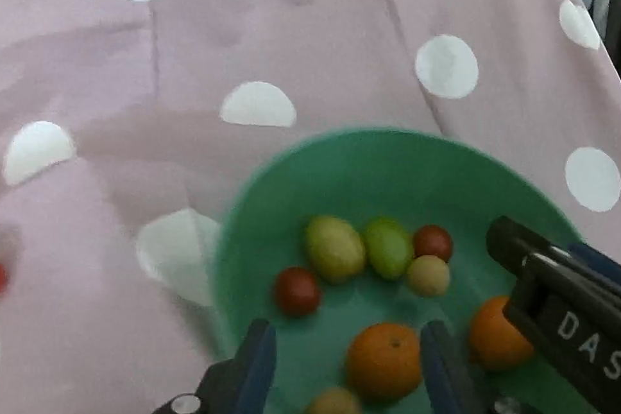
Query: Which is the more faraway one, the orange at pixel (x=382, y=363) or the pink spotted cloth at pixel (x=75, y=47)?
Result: The pink spotted cloth lies farther out.
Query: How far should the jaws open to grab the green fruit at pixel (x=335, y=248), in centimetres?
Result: Close to 3.3 centimetres.
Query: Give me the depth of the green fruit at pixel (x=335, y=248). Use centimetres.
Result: The green fruit at pixel (x=335, y=248) sits about 22.8 centimetres away.
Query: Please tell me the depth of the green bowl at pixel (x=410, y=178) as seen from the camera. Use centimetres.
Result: It's about 25.4 centimetres away.
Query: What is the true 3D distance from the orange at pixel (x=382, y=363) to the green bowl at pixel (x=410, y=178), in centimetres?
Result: I get 12.4 centimetres.
